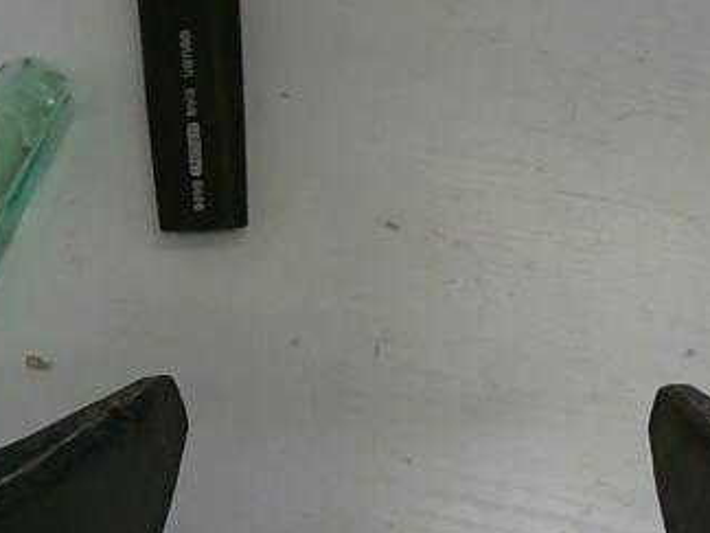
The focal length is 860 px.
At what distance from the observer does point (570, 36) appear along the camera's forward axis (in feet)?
0.812

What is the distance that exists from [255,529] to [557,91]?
6.00 inches

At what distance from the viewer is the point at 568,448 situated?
24.4cm

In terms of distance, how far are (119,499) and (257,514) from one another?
0.408 ft

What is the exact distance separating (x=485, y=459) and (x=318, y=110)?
0.362 feet

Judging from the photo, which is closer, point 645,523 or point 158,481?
point 158,481

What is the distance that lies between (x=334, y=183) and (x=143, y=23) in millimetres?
65

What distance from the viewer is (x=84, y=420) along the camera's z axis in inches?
4.85

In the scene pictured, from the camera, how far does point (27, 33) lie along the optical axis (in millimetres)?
250

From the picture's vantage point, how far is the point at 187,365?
24.7cm

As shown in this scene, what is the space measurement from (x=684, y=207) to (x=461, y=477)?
102mm

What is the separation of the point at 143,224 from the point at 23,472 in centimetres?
15.1

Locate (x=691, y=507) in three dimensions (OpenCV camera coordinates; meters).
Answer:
(0.049, 0.035, 0.121)

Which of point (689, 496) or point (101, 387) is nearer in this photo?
point (689, 496)

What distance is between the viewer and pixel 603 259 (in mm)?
245

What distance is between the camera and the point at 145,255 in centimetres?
24.8

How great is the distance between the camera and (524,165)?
24.7cm

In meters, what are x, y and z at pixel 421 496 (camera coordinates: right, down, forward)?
(0.019, 0.066, 0.244)

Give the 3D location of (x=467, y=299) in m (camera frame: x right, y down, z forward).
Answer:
(0.033, 0.010, 0.246)

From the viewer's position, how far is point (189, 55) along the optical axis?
9.23 inches

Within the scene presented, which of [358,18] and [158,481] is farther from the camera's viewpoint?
[358,18]
